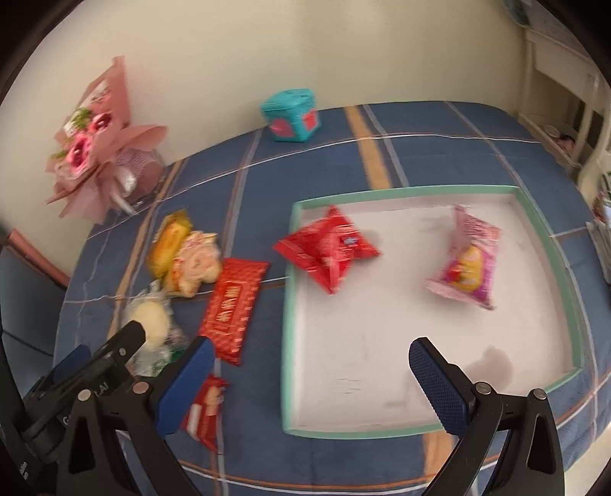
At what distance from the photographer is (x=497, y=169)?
0.247m

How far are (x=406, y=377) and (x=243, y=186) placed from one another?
1.107ft

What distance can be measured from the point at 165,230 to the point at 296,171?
0.208 metres

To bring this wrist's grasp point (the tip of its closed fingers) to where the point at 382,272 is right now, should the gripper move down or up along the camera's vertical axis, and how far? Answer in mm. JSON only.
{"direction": "up", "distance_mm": 33}

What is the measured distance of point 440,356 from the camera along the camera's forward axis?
81 mm

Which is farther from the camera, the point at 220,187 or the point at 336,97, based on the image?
the point at 336,97

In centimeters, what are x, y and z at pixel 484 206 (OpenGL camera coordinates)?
(21.7, 7.7, -22.4)

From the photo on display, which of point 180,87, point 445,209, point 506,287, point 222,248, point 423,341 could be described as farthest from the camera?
point 180,87

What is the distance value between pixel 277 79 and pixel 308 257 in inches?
16.22

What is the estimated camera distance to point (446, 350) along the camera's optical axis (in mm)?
171

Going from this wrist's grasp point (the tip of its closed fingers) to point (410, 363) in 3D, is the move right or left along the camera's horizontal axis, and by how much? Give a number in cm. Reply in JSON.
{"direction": "right", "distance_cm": 4.7}

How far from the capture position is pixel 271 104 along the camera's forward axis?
322 mm

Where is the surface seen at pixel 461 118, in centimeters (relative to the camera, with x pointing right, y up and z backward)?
(30.8, 30.7, -32.8)

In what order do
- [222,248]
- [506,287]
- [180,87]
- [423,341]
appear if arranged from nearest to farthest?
[423,341] < [506,287] < [222,248] < [180,87]

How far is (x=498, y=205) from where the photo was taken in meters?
0.219

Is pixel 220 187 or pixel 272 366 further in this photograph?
pixel 220 187

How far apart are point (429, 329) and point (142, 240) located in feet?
1.551

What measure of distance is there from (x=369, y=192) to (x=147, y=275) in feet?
1.139

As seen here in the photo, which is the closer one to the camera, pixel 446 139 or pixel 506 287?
pixel 506 287

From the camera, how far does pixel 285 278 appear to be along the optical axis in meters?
0.248

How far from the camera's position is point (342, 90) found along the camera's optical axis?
15.17 inches

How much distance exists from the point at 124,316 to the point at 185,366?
1.064ft

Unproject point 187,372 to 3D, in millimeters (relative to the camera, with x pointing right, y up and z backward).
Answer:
(-48, -40, -76)

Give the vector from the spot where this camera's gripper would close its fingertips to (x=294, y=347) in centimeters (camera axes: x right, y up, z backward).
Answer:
(-1.4, -3.1, -6.7)

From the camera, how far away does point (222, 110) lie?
1.335 feet

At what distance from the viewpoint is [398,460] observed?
13.4 centimetres

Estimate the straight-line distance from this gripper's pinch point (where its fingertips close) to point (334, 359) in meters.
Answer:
0.080
